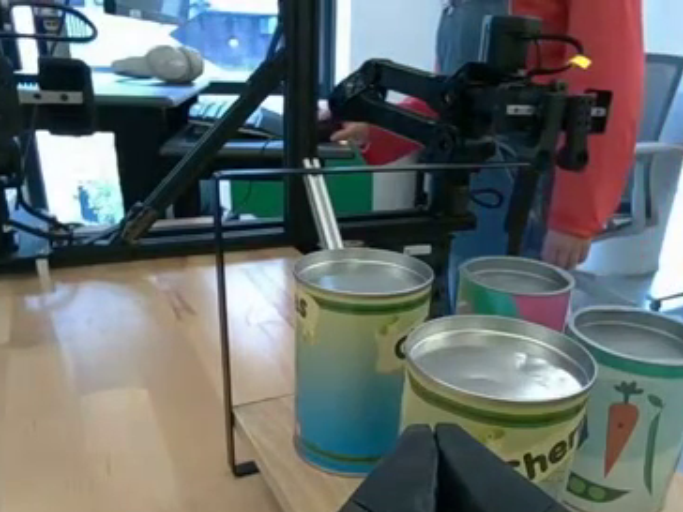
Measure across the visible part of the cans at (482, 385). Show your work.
True size ≈ 6.3 cm
Opposite edges: (404, 354), (584, 425)
Size in pixels = √((584 − 404)² + (425 − 354)²) = 193 px
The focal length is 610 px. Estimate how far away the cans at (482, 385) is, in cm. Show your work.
Depth = focal length × true size ÷ size in pixels = 610 × 6.3 ÷ 193 = 19.9 cm
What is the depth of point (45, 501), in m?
0.344
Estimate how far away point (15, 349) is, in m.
0.509
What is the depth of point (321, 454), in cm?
30.6
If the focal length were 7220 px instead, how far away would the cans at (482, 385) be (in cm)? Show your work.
Depth = focal length × true size ÷ size in pixels = 7220 × 6.3 ÷ 193 = 235.7 cm
